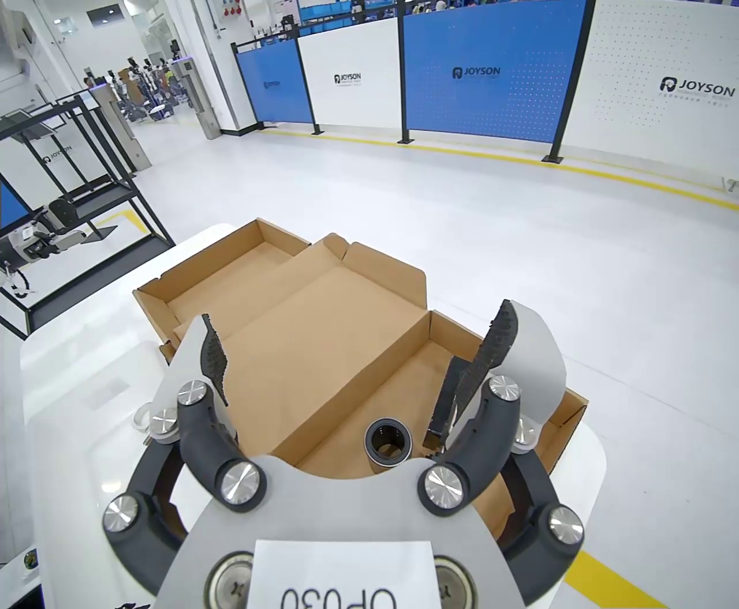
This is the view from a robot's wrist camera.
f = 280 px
- How distant is the box seen at (299, 340) from the hollow cylinder seen at (386, 441)? Answer in a sentence.
- As the crow flies, the hollow cylinder seen at (386, 441) to the box seen at (299, 340) is 0.18 m.
- Which one is more distant from the lens: the spot at pixel (372, 78) or the box seen at (299, 340)? Answer in a sentence.
- Between the spot at pixel (372, 78) and the box seen at (299, 340), the more distant from the lens is the spot at pixel (372, 78).
- Looking at this photo, what's the depth of the spot at pixel (325, 125)? Answer in a sentence.
- The camera's distance to the spot at pixel (325, 125) comes out to 3.28 m.
- What depth does the camera see the hollow cylinder seen at (386, 441) at? Answer in a sentence.
- Seen from the camera, the hollow cylinder seen at (386, 441) lies at a depth of 0.32 m.
- Need depth of the spot at pixel (256, 371) from the camera. Answer in a sentence.
- By my estimate, the spot at pixel (256, 371) is 0.39 m from the camera.
- Next, the distance between the spot at pixel (131, 254) and the spot at pixel (116, 232). Answer in a sentence.
- The segment joining the spot at pixel (131, 254) and the spot at pixel (116, 232) has a length of 1.42 m.
- What's the distance to the spot at pixel (581, 178) from the camera position? Answer in a sentence.
- The estimated depth of the spot at pixel (581, 178) from the camera is 1.86 m.
